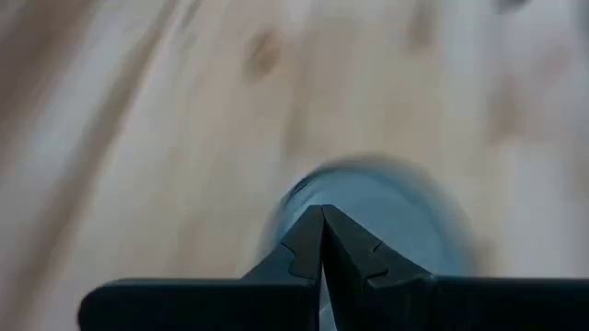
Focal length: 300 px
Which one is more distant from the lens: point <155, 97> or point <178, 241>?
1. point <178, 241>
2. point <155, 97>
2.
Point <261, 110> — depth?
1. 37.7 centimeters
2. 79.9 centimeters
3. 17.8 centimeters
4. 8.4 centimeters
3.
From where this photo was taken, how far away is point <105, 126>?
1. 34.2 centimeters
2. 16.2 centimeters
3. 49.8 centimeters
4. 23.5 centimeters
2.
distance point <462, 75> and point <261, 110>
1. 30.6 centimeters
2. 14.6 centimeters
2.
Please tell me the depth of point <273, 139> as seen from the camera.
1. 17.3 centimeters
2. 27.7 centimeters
1.
